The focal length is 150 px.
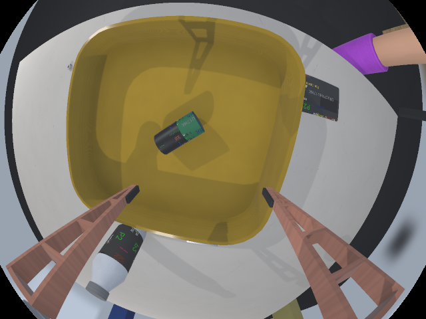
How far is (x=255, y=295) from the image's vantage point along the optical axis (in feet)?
0.982

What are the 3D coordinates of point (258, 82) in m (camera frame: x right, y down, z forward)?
(0.053, -0.090, 0.151)

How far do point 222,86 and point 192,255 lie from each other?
27.5 cm

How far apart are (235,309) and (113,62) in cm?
74.6

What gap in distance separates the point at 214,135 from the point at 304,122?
121 millimetres

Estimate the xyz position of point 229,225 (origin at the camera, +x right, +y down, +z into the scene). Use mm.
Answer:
(23, 89, 186)

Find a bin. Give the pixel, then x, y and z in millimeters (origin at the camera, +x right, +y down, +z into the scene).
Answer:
(162, 88), at (-60, -84, 153)

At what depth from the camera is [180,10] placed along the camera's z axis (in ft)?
0.402

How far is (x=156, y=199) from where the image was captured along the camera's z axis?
0.193m

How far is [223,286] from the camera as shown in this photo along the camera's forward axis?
0.269 meters

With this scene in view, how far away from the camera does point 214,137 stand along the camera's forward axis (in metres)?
0.170

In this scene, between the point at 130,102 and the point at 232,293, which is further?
the point at 232,293

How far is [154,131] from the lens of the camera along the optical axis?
167mm

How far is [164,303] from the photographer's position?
32.9 cm

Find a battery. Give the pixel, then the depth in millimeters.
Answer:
[178,133], 142 millimeters

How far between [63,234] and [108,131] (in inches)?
6.21

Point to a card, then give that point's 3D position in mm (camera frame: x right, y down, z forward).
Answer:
(321, 98), at (151, -85, 155)

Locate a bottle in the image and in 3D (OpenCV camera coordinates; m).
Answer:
(115,260), at (-0.126, 0.130, 0.128)

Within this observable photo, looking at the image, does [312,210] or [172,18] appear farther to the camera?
[312,210]

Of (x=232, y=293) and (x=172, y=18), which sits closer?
(x=172, y=18)

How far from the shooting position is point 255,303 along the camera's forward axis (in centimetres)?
32.3
